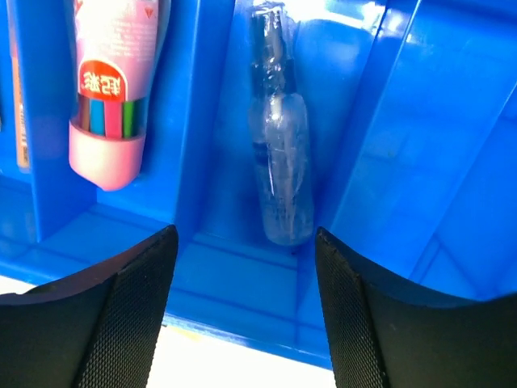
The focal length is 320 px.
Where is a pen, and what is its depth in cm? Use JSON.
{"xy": [280, 162], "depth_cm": 17.8}
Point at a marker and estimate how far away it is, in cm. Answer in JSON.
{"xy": [109, 90], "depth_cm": 16.1}
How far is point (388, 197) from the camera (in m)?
0.208
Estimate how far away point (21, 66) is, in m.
0.148
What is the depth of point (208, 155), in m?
0.207
